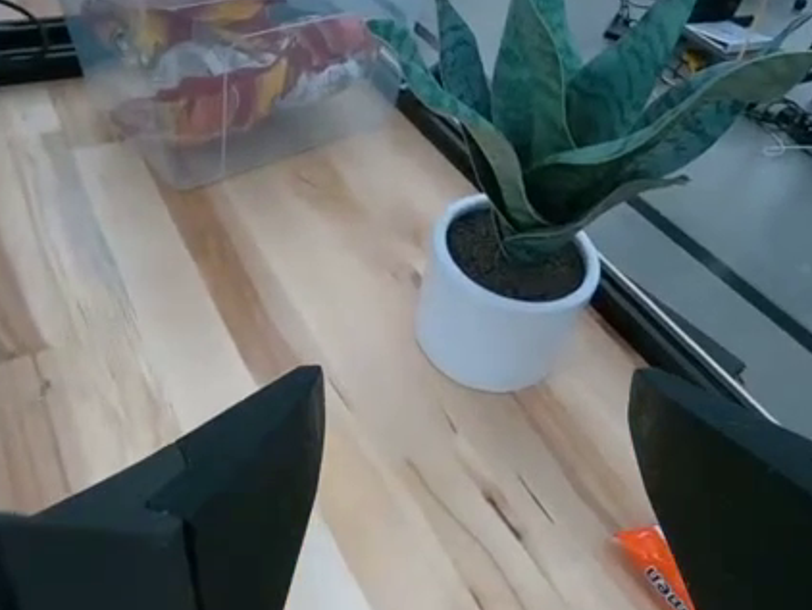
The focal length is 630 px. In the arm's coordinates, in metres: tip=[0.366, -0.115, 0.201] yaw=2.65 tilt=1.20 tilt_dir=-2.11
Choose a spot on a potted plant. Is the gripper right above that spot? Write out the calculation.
Potted plant: at (537, 189)
Spot straight below the gripper: below the image
Offset right in the image ≈ 0.050 m
Offset up in the image ≈ 0.178 m
Image right, in the arm's axes = (cos(yaw), sin(yaw)) = (cos(2.65), sin(2.65)) = (-0.882, 0.472)
Image up, in the arm's axes = (-sin(yaw), cos(yaw)) = (-0.472, -0.882)
Move = offset right × image right + offset up × image up = 0.050 × (-0.882, 0.472) + 0.178 × (-0.472, -0.882) = (-0.128, -0.133) m
Target = tip + move = (0.366, -0.115) + (-0.128, -0.133) = (0.238, -0.248) m
Length of the move = √((-0.128)² + (-0.133)²) = 0.185 m
Lined up (within 0.02 m)? 0.185 ≥ 0.02, so no
